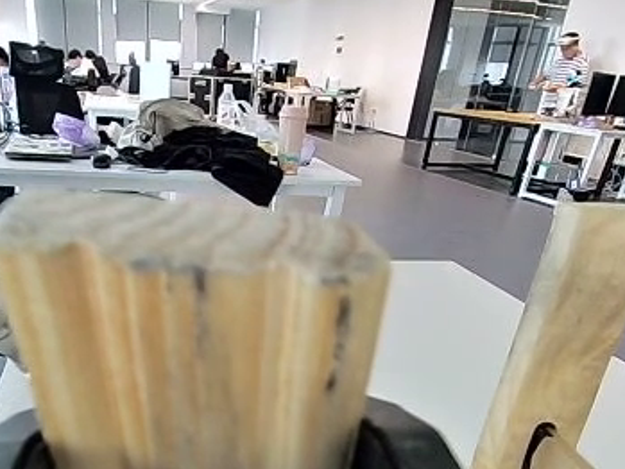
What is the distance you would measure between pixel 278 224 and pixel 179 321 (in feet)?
0.068

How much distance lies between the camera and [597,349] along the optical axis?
254 mm

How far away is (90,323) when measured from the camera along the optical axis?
63mm

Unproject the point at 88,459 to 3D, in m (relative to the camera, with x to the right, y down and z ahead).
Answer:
(-0.030, 0.030, 0.066)

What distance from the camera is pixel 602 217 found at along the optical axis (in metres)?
0.240

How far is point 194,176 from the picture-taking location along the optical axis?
136.7 centimetres

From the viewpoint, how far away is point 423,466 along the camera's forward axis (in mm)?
66

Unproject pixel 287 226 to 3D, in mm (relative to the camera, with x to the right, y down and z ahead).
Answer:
(-4, -1, 77)

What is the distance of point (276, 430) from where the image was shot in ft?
0.222

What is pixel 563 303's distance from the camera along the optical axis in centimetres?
24.6

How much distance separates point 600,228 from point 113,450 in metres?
0.225

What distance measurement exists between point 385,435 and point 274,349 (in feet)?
0.064

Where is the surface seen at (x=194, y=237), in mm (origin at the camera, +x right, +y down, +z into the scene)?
(-15, 0, 70)

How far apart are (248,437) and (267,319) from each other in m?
0.016

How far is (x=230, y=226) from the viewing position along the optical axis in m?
0.075

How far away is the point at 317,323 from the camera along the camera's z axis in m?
0.066
